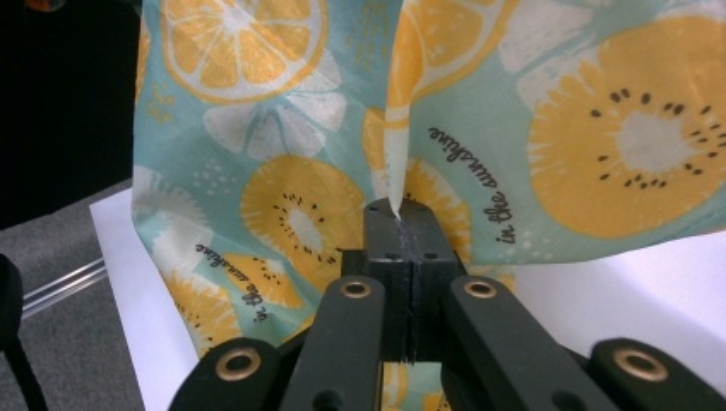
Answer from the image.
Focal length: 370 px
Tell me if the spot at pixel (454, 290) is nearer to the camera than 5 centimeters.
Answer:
no
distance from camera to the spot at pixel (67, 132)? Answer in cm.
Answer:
around 101.0 centimeters
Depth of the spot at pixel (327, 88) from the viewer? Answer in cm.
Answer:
around 13.6 centimeters
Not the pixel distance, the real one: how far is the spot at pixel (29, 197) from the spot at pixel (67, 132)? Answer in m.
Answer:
around 0.237 meters
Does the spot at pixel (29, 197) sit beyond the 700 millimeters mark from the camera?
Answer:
yes
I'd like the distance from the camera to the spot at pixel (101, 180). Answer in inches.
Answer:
around 44.9 inches
